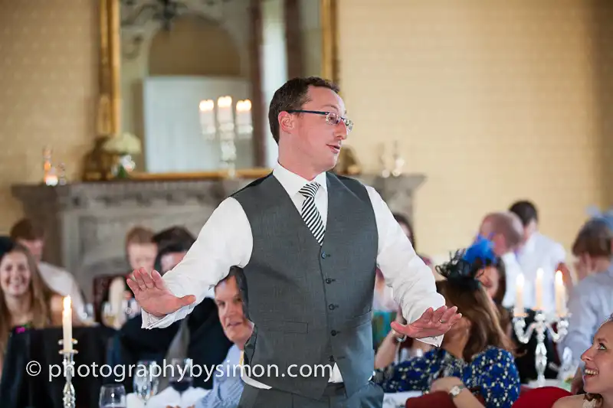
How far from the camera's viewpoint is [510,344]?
6.64 m

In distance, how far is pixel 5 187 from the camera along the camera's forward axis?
44.2ft

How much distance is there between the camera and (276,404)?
4.46 m

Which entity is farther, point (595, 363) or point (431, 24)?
point (431, 24)

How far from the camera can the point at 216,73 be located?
1412 cm

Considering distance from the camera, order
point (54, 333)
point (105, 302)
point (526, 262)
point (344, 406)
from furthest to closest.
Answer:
point (526, 262) > point (105, 302) > point (54, 333) > point (344, 406)

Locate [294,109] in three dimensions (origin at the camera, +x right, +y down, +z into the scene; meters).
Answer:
(-0.03, -0.24, 4.64)

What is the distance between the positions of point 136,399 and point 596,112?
10.3 m

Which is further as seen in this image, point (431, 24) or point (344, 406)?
point (431, 24)

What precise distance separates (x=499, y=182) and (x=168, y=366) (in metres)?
8.67

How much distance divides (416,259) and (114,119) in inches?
366

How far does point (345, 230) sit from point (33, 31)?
9.55 m

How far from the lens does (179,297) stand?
4.13 metres

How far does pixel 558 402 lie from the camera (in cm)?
466

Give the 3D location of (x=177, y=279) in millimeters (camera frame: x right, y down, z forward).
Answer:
(-293, 172, 4203)

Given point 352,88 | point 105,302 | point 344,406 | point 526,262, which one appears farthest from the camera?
point 352,88

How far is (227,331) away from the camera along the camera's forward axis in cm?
684

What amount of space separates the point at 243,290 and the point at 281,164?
1.14 feet

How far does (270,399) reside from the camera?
4.48 meters

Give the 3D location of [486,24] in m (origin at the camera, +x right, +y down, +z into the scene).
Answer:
(1.48, -1.49, 15.30)

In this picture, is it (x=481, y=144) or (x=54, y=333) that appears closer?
(x=54, y=333)

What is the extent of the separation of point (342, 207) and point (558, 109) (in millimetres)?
11168

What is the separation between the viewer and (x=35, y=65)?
1373cm
